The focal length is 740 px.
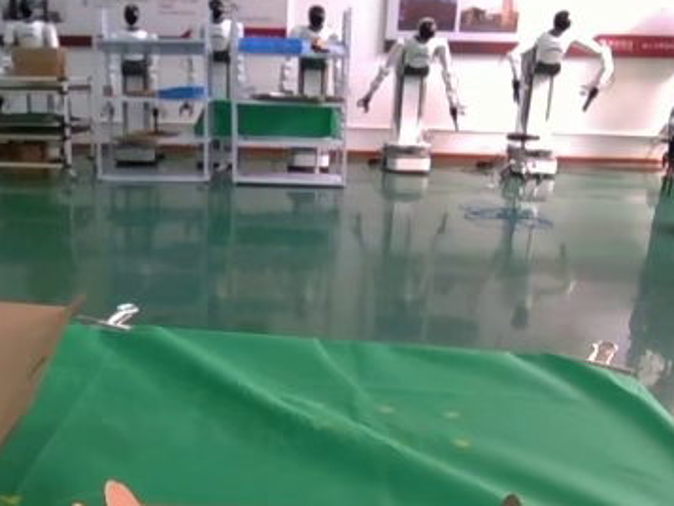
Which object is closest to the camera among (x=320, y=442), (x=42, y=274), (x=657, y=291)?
(x=320, y=442)

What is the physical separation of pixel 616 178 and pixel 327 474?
16.584 feet

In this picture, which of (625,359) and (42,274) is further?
(42,274)

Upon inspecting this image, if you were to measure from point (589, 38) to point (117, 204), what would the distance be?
309.1 cm

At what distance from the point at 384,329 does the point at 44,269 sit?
1.45 meters

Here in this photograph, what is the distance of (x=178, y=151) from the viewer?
497.6 cm

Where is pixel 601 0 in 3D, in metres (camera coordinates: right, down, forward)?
(1.651, -1.581, 5.087)

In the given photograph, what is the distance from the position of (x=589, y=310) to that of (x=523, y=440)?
2.55 metres

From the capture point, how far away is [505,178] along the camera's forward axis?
16.266 ft

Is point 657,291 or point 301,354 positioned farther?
point 657,291

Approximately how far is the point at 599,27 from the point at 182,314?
3708mm

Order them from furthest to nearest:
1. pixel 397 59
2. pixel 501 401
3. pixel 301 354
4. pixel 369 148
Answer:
pixel 369 148 > pixel 397 59 > pixel 301 354 > pixel 501 401

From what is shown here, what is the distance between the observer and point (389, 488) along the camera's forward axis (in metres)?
0.52

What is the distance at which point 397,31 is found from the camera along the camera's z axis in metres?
5.16

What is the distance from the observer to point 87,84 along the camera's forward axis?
15.653 feet

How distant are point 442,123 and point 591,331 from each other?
8.786 ft

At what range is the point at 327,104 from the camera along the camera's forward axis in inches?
176.14

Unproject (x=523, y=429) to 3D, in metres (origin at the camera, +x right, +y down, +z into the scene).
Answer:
(0.154, 0.147, 0.624)

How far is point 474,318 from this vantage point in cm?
286.4

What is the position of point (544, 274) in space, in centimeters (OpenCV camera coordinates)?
(91.2, 10.4, 343.3)

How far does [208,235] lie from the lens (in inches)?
145.44

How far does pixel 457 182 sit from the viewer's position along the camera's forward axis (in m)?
4.80

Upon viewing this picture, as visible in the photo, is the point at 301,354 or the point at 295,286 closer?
the point at 301,354
